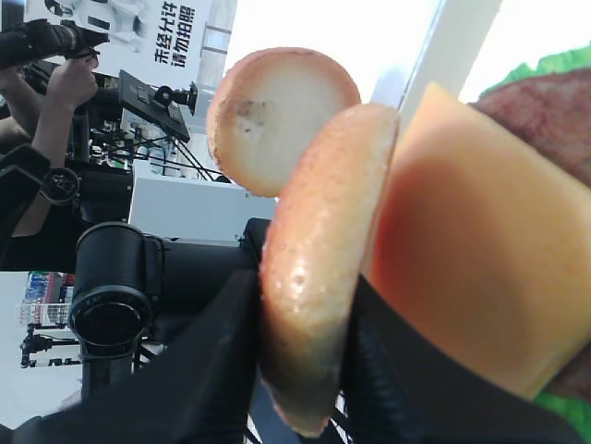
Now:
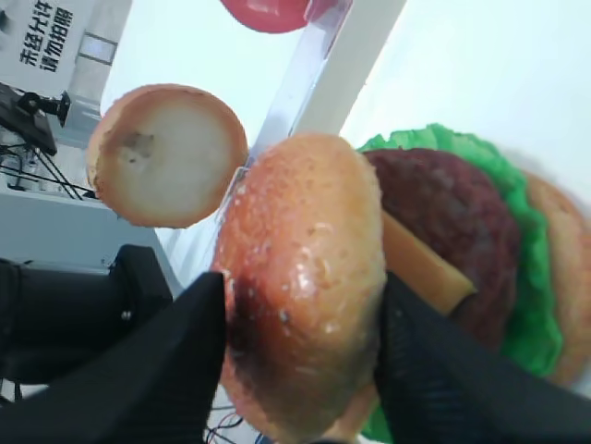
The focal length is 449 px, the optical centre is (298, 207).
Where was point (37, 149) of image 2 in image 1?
[176, 140]
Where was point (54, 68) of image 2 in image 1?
[183, 64]
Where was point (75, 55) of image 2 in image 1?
[199, 48]
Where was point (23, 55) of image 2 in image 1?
[157, 54]
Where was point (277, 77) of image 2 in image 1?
[392, 25]
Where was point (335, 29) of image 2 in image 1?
out of view
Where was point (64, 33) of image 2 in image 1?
[188, 29]
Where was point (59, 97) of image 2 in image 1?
[188, 88]
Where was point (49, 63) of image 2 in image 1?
[178, 59]
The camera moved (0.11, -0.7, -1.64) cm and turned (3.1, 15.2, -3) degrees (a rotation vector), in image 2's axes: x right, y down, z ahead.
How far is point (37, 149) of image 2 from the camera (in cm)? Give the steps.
Same point in image 1: (176, 140)
Lens distortion: small
Without the rotation = (176, 140) rotated by (-3.1, -15.2, 3) degrees = (40, 148)
Shift in x = 40 - 37 = 3 px, too small to triangulate
Depth by eye ≈ 105.9 cm
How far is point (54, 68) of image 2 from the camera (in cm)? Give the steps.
Same point in image 1: (183, 64)
Lens distortion: small
Without the rotation = (183, 64) rotated by (-3.1, -15.2, 3) degrees = (55, 67)
Shift in x = 55 - 54 = 1 px, too small to triangulate
Depth by eye ≈ 251.8 cm
